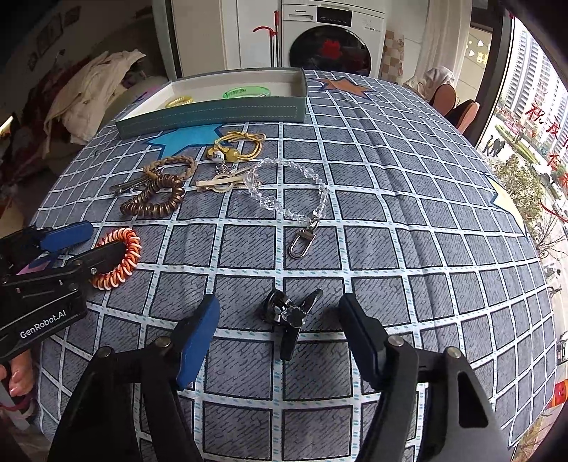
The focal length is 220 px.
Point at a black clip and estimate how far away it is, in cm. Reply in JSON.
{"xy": [290, 314], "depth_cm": 10.5}
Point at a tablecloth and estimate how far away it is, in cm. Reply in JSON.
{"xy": [408, 198], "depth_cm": 17.0}
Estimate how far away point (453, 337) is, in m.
0.102
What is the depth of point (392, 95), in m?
0.361
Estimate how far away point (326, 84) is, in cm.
35.9
